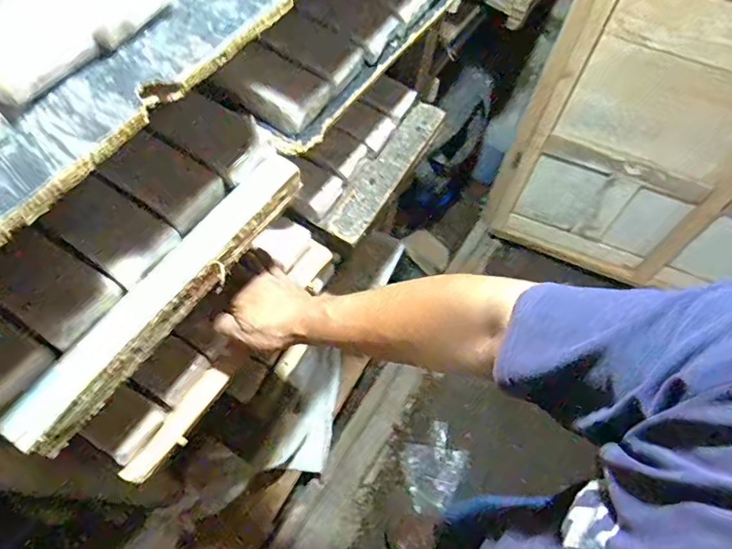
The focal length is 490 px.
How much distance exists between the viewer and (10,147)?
11.06 inches

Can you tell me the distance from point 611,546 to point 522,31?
4.277ft

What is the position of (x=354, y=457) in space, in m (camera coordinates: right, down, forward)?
(-0.033, 0.498, 1.340)

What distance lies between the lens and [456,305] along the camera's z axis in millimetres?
438

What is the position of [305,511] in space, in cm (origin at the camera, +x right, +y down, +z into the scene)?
(-16.0, 62.3, 128.7)

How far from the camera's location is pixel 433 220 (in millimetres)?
1674

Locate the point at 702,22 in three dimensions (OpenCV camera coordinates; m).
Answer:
(0.711, -0.532, 1.039)

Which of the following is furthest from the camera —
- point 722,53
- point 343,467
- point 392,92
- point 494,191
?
point 494,191

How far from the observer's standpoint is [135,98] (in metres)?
0.309

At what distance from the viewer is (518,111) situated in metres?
1.476

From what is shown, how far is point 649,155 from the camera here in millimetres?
1332

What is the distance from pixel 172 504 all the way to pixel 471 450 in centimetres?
80.8

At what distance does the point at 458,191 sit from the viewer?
67.30 inches

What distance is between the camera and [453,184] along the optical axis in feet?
5.422

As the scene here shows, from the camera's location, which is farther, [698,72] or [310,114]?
[698,72]

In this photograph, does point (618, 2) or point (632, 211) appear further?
point (632, 211)

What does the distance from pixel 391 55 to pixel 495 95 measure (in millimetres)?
918

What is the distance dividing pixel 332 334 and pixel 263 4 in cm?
29.6

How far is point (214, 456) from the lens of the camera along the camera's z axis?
1.169m

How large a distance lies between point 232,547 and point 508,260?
1.262 m

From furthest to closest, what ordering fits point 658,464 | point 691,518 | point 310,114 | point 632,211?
point 632,211
point 310,114
point 658,464
point 691,518

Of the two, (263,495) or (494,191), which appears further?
(494,191)

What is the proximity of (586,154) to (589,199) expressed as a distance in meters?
0.176
